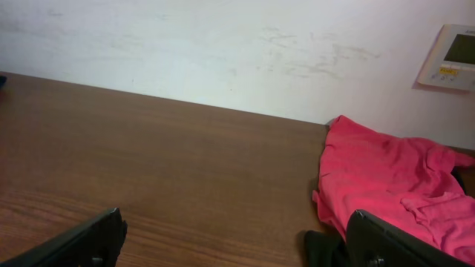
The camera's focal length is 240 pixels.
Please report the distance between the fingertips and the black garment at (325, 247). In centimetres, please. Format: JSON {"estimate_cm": 21.9}
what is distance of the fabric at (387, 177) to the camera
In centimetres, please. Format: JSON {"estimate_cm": 41.6}
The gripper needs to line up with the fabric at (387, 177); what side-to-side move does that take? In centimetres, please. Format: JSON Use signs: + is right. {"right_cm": 26.2}
